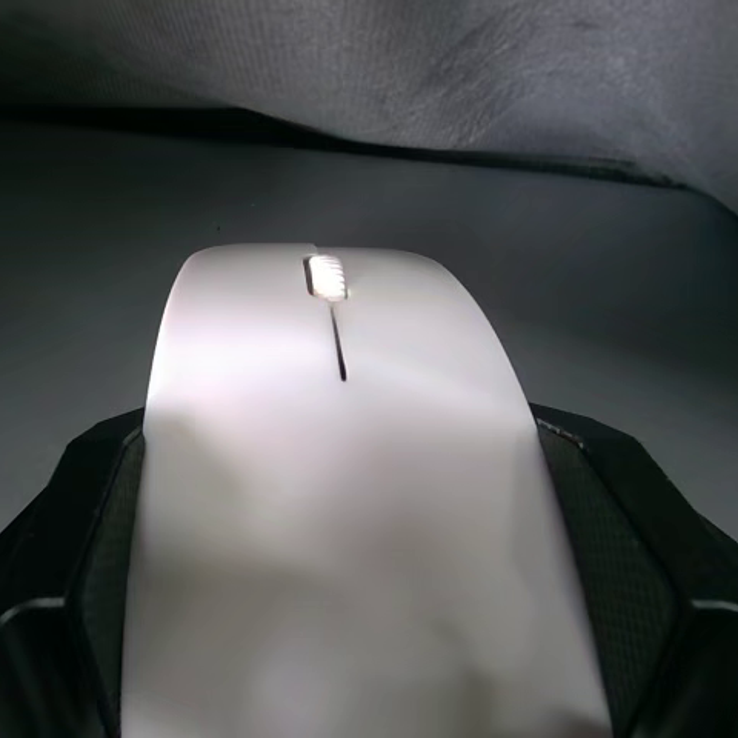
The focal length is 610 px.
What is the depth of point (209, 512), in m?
0.077
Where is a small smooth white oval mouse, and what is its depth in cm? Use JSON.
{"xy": [352, 569], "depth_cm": 7.3}
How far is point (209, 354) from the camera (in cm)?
9.2
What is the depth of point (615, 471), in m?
0.074
